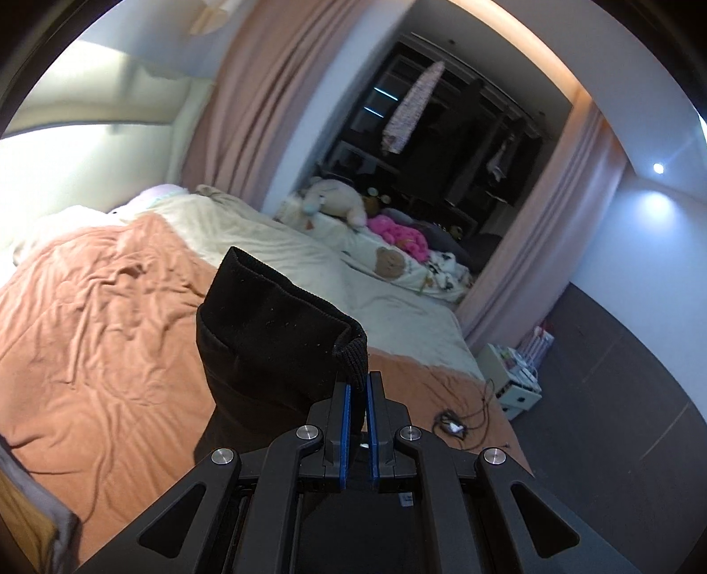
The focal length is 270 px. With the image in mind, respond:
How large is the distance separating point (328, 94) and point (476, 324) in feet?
5.048

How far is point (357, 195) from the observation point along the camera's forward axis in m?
1.463

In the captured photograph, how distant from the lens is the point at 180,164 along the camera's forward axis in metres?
1.109

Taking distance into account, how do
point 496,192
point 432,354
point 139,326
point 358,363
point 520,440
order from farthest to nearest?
point 496,192 → point 520,440 → point 432,354 → point 139,326 → point 358,363

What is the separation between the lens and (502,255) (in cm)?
140.8

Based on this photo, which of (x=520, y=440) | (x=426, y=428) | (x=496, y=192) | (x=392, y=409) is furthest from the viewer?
(x=496, y=192)

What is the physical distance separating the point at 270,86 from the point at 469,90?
1.230 meters

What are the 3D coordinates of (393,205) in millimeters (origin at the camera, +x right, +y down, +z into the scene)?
(298, -611, 1967)

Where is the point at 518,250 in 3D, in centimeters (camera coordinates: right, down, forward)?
(93.4, -22.2, 135.1)

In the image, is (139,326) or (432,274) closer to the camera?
(139,326)

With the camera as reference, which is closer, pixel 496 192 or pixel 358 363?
pixel 358 363

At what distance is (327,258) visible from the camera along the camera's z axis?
1.148 metres

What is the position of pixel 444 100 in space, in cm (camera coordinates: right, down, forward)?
(67.2, -141.6, 162.9)

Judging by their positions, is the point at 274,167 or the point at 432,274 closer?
the point at 274,167

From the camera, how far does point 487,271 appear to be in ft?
4.830

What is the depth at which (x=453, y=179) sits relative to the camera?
1615 millimetres

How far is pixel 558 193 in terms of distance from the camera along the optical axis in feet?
4.070

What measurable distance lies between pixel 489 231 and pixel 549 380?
4.422 ft

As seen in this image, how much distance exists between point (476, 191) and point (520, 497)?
8.083 feet

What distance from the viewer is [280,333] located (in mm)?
127

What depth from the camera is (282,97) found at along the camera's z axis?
1.036 metres

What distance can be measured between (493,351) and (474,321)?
0.798ft

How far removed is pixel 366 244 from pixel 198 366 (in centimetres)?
113.9
